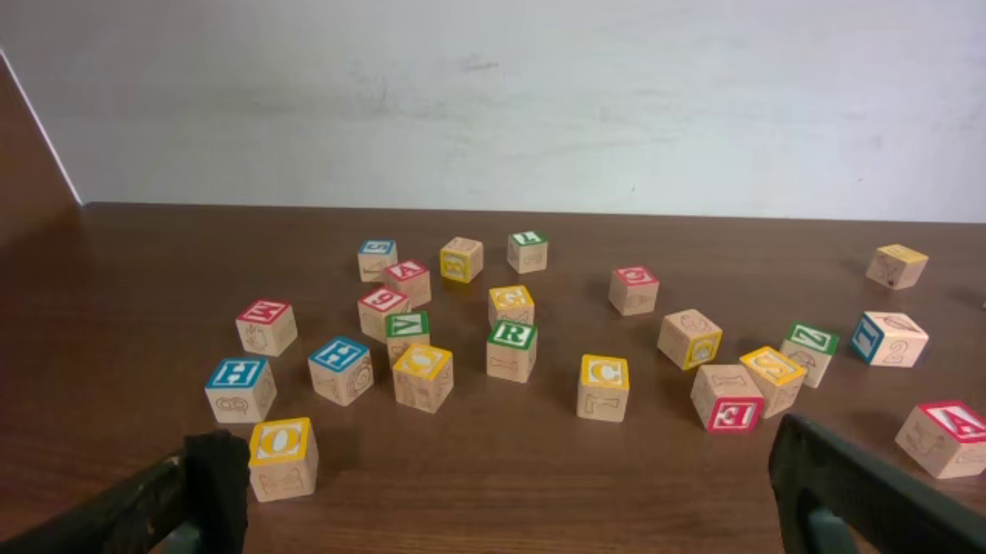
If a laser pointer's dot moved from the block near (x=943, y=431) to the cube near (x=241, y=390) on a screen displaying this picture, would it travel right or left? left
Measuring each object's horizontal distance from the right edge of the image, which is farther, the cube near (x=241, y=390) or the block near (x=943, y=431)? the cube
